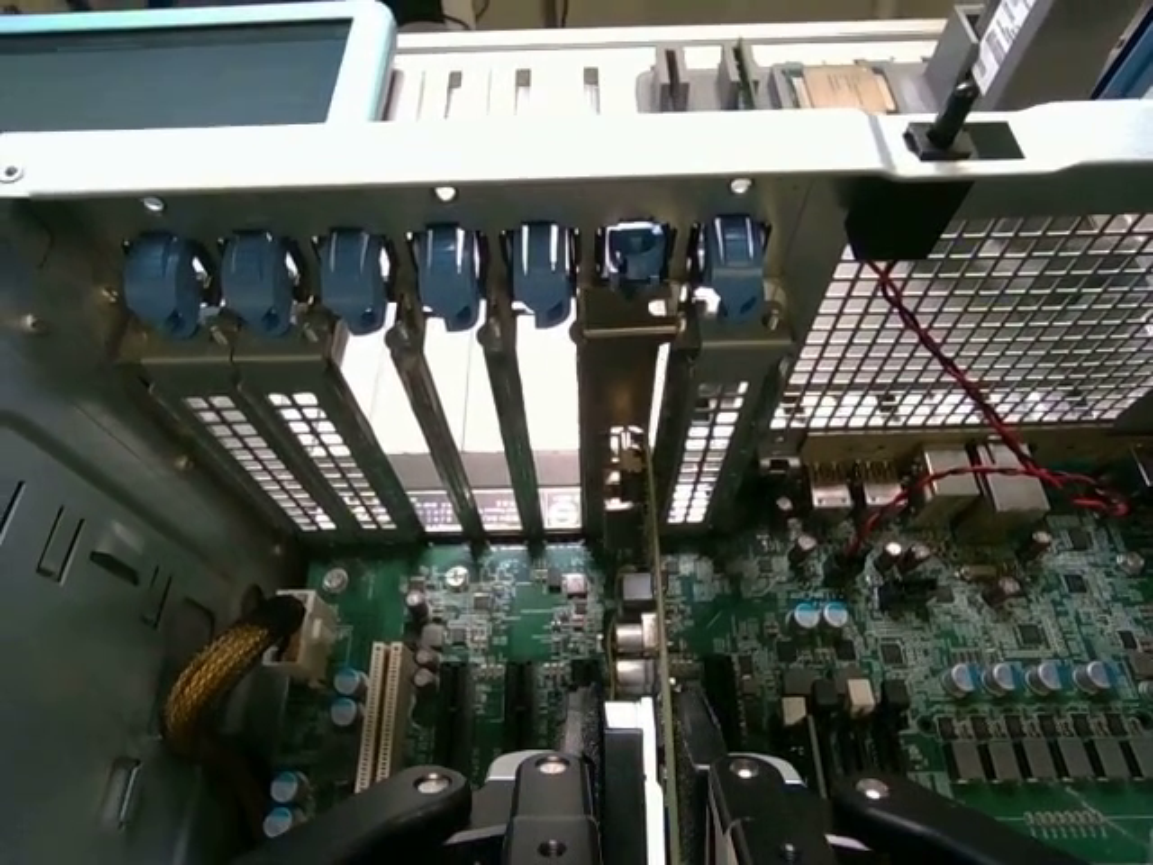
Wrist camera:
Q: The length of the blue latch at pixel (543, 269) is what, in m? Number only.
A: 0.021
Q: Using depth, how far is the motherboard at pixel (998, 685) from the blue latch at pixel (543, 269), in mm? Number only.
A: 187
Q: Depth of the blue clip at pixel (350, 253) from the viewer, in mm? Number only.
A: 146
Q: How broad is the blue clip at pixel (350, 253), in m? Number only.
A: 0.013
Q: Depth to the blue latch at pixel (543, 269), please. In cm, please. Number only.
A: 14.6
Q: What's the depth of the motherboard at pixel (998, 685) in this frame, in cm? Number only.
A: 21.3
